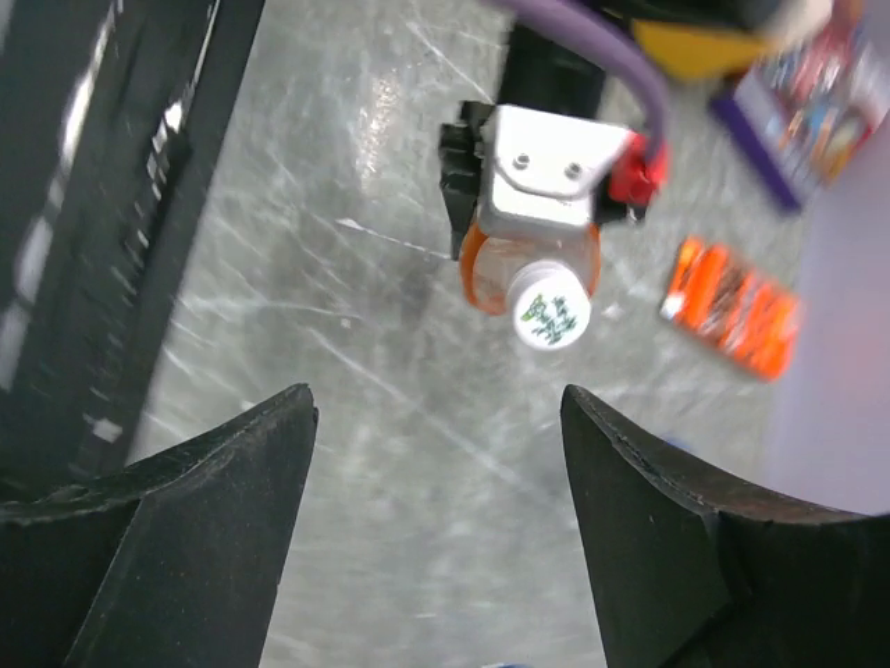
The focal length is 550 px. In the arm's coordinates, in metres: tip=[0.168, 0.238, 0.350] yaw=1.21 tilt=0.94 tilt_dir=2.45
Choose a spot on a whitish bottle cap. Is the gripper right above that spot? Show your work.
Whitish bottle cap: pixel (548, 299)
Spot straight below the gripper: (290, 348)
Gap right in the picture: about 0.056 m
Gap up in the picture: about 0.028 m
Picture right, in the arm's axes = (cos(yaw), sin(yaw)) = (cos(1.21), sin(1.21)) = (0.353, 0.936)
Picture up, in the arm's axes = (-sin(yaw), cos(yaw)) = (-0.936, 0.353)
Move = gap right * picture right + gap up * picture up = 0.056 * (0.353, 0.936) + 0.028 * (-0.936, 0.353) = (-0.006, 0.062) m
Goal = tip + move = (0.168, 0.238) + (-0.006, 0.062) = (0.162, 0.300) m
Distance to move = sqrt((-0.006)^2 + 0.062^2) = 0.062 m
Lined up (within 0.02 m)? 0.062 >= 0.02, so no
